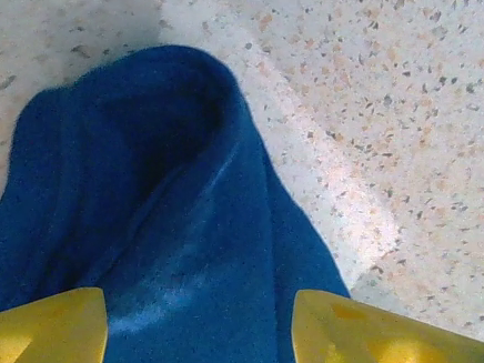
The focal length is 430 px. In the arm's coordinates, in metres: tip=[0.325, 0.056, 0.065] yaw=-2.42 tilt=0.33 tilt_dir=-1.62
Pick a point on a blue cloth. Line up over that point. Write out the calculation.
Blue cloth: pixel (144, 194)
Spot straight below the gripper: (177, 255)
Gap right in the image: about -0.006 m
Gap up in the image: about 0.012 m
Image right, in the arm's axes = (cos(yaw), sin(yaw)) = (cos(-2.42), sin(-2.42)) = (-0.751, -0.661)
Image up, in the arm's axes = (-sin(yaw), cos(yaw)) = (0.661, -0.751)
Move = gap right * image right + gap up * image up = -0.006 * (-0.751, -0.661) + 0.012 * (0.661, -0.751) = (0.012, -0.005) m
New position = tip + move = (0.325, 0.056) + (0.012, -0.005) = (0.337, 0.051) m
Distance to move = sqrt(0.012^2 + (-0.005)^2) = 0.013 m
Already lined up (within 0.02 m)? 0.013 < 0.02, so yes
